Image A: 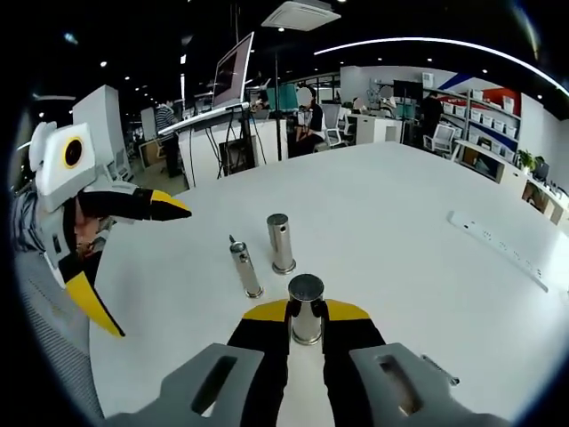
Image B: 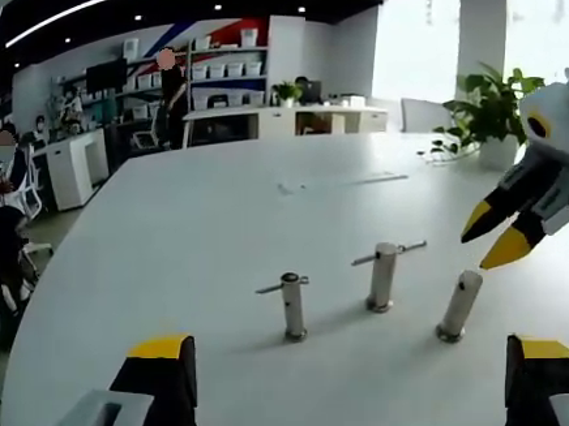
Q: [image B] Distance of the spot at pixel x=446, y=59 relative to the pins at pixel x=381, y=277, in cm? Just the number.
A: 349.4
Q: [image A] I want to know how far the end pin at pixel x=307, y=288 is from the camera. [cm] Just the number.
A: 10.7
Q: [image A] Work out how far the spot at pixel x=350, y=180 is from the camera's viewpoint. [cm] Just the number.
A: 40.0
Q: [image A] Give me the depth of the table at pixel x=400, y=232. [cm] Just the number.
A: 24.2
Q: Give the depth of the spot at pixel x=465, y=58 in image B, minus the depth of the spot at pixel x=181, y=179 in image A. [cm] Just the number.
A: -56.9
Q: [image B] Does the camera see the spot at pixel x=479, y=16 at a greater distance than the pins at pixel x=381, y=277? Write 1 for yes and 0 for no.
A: 1
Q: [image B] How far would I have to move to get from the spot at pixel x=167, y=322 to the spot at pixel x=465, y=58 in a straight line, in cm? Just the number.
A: 327.4
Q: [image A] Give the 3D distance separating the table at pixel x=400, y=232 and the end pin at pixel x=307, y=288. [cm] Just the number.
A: 19.9
